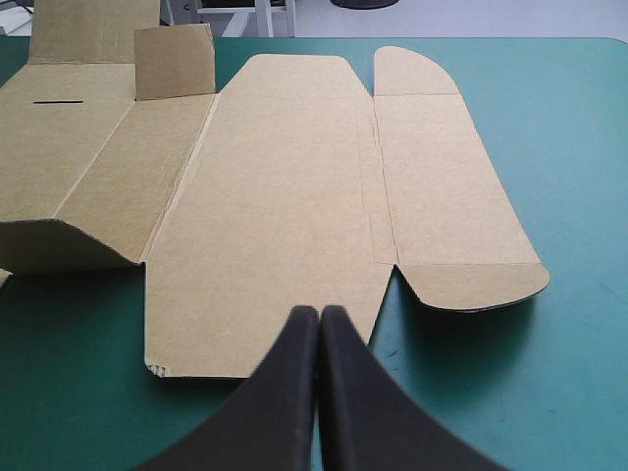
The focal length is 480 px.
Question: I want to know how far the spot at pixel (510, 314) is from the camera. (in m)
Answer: It's about 0.316 m away.

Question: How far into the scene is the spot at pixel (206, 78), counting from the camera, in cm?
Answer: The camera is 56.5 cm from the spot at pixel (206, 78).

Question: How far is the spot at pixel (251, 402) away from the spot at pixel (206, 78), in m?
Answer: Straight line: 0.535 m.

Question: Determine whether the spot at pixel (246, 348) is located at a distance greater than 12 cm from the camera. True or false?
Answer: True.

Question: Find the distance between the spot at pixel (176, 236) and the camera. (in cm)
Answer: The camera is 38.2 cm from the spot at pixel (176, 236).

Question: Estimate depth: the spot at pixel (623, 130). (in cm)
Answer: It's 48.5 cm away.

